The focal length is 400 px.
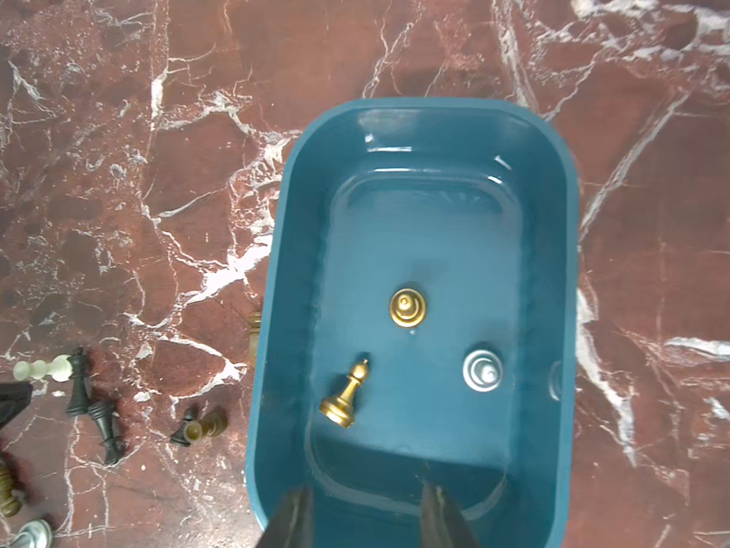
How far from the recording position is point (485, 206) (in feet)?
0.927

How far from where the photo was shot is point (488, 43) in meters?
0.306

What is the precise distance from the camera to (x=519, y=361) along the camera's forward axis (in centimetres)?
26.2

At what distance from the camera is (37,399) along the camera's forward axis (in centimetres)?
31.9

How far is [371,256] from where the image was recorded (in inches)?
11.46

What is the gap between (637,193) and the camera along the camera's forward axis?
0.273 meters

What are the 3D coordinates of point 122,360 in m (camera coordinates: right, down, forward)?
(-0.190, 0.063, 0.313)

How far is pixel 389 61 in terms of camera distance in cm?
31.7

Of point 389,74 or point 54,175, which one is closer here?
point 389,74

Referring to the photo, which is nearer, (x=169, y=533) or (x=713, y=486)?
(x=713, y=486)

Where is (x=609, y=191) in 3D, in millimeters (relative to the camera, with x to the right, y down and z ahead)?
(167, -52, 276)

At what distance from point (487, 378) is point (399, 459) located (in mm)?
77

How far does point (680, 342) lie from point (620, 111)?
15.1 centimetres

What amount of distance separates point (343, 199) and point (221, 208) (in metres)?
0.101

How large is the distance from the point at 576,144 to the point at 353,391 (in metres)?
0.223

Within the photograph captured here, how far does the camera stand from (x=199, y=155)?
0.331 m

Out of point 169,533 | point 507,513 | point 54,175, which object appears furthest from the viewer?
point 54,175

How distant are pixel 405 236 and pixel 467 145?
70mm

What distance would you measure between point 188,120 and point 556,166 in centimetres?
28.5

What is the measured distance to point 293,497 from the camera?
3.46 inches

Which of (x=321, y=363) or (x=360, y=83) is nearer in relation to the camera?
(x=321, y=363)

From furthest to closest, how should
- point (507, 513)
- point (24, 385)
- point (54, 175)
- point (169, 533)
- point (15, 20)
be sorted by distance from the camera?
point (15, 20) → point (54, 175) → point (169, 533) → point (24, 385) → point (507, 513)

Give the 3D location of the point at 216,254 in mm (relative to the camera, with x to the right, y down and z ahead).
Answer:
(-116, -15, 315)
